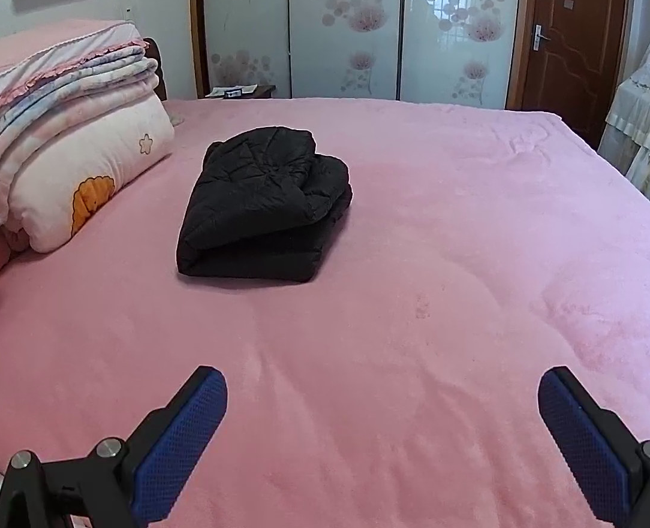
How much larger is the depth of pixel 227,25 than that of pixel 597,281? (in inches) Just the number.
62.2
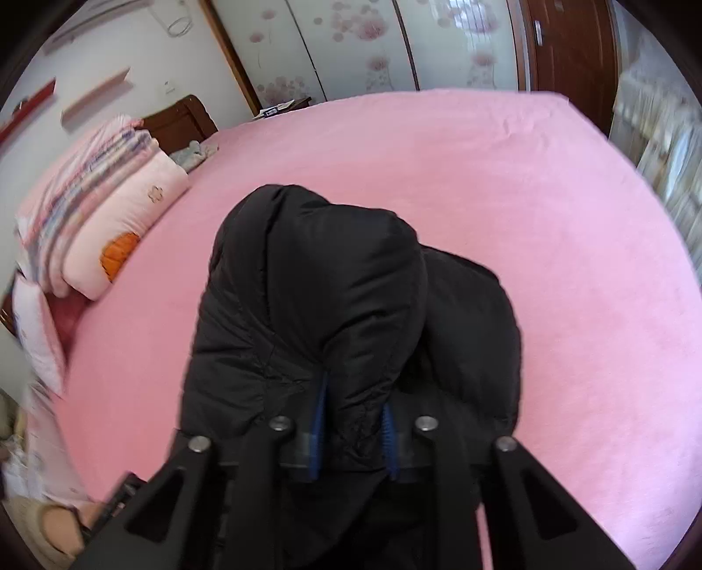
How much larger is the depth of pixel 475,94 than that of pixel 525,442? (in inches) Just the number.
21.1
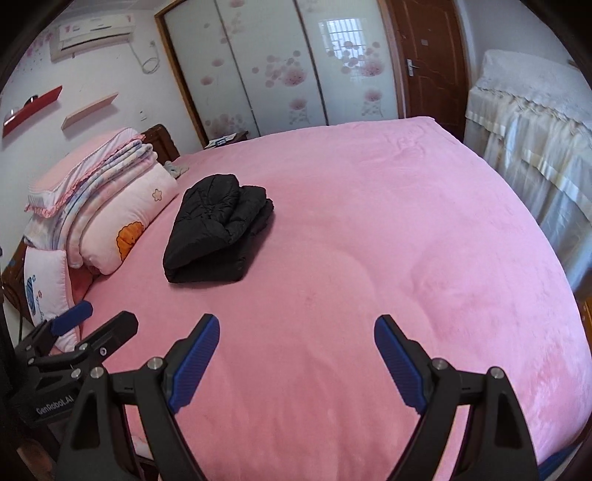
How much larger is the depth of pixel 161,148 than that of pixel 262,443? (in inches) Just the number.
47.1
